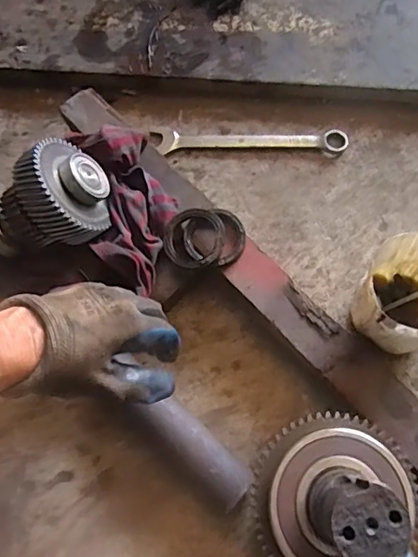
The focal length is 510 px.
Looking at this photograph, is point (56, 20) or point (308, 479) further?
point (56, 20)

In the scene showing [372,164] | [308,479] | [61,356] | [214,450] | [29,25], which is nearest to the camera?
[61,356]

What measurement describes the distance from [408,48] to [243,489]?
22.19 inches

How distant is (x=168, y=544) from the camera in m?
0.517

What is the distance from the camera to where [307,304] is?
0.529 meters

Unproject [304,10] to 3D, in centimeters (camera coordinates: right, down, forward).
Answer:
(13.1, -36.7, 67.4)

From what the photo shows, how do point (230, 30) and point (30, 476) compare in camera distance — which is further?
point (230, 30)

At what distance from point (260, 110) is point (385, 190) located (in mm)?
194

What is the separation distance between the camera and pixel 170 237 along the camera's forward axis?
1.838ft

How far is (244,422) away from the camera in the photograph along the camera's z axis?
0.554m

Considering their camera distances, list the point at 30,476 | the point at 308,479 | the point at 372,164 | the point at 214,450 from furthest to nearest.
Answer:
the point at 372,164 → the point at 30,476 → the point at 214,450 → the point at 308,479

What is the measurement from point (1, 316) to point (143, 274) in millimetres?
185

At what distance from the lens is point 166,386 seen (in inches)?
16.31

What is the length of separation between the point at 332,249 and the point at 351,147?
13.9cm

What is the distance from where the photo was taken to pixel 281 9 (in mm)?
674

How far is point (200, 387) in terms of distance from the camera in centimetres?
56.8

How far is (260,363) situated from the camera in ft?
1.854

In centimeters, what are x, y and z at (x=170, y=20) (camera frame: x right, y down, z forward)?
(-5.2, -35.2, 68.5)

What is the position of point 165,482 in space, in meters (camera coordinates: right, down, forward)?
(-0.043, 0.202, 0.531)

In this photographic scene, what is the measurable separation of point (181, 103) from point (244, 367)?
1.155 feet

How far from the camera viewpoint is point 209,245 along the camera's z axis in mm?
561

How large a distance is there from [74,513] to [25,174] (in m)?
0.341
